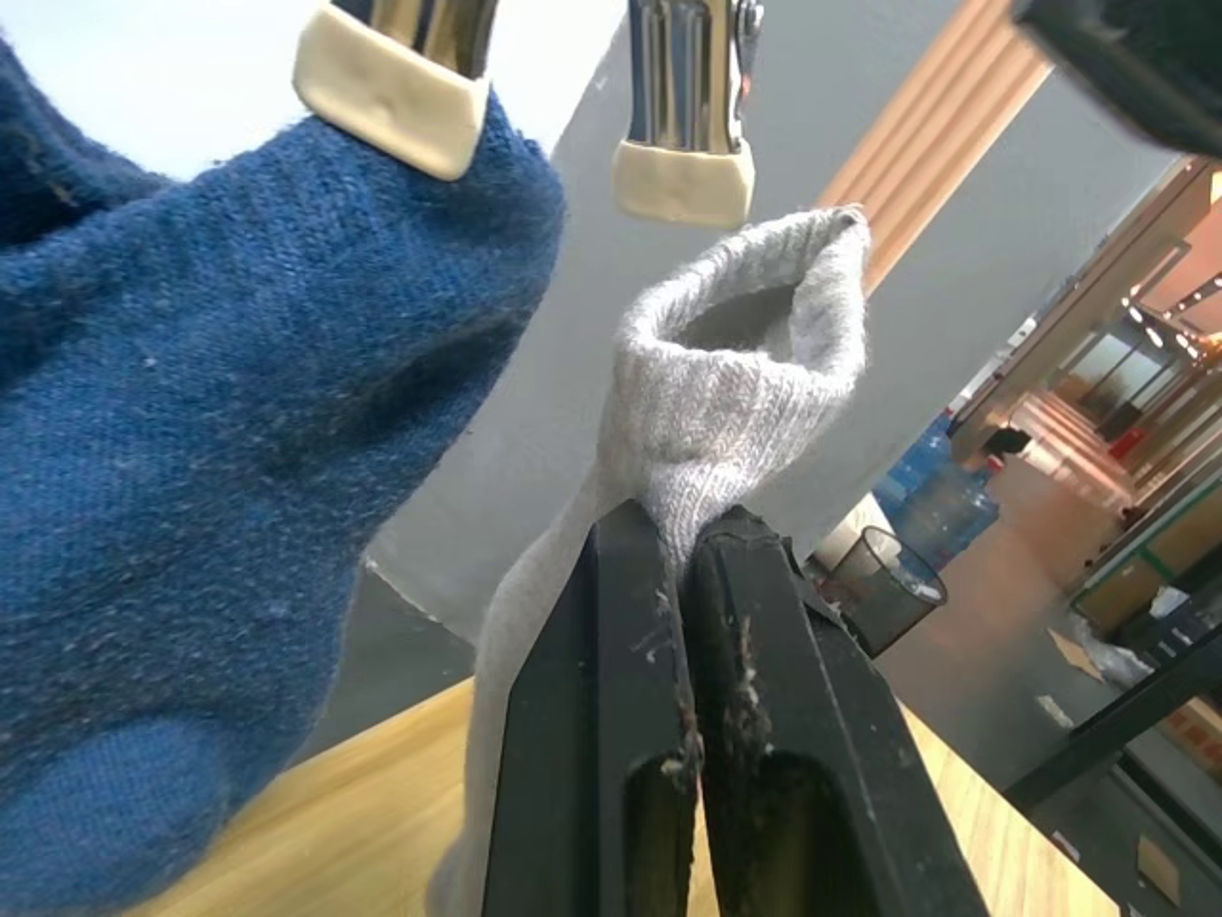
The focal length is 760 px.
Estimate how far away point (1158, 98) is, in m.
0.101
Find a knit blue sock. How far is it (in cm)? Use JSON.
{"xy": [249, 352], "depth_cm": 8.9}
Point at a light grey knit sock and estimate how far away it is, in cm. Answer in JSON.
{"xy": [774, 295], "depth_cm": 10.4}
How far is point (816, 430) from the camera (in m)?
0.084
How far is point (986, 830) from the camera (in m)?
0.392
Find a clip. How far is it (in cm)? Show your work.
Position in the image: (388, 71)
Edges: (295, 75), (487, 92)
Size in the image = sqrt((487 - 295)^2 + (92 - 75)^2) = 193 px
Real size ≈ 2.1 cm
Depth = focal length * real size / size in the image = 760 * 2.1 / 193 = 8.3 cm
